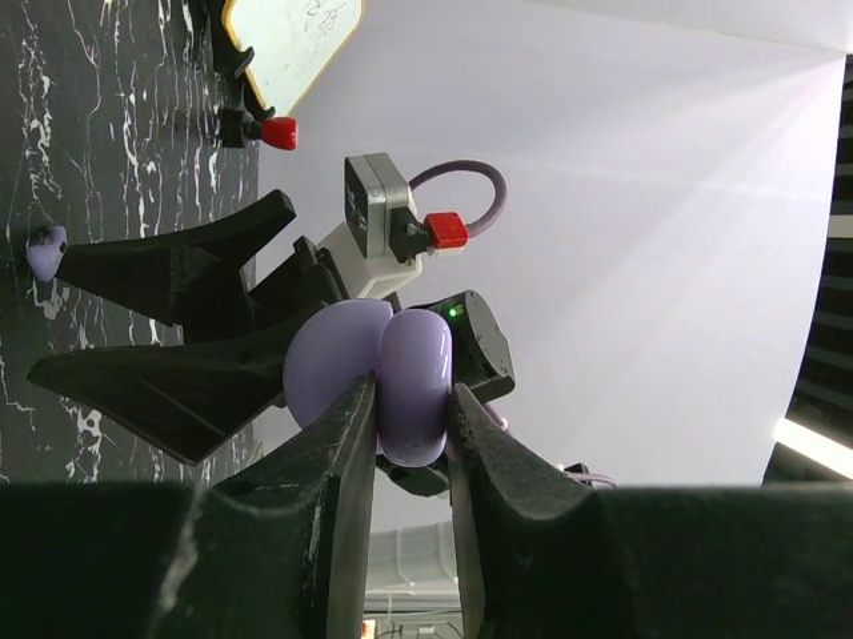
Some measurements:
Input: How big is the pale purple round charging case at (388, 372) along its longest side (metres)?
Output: close to 0.043 m
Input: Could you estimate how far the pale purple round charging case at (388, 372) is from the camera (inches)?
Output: Depth: 5.4 in.
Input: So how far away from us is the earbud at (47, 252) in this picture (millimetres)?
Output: Roughly 242 mm.
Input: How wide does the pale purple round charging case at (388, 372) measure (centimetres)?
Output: Something like 1.9 cm.
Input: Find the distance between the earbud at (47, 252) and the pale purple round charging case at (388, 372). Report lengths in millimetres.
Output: Close to 202 mm.
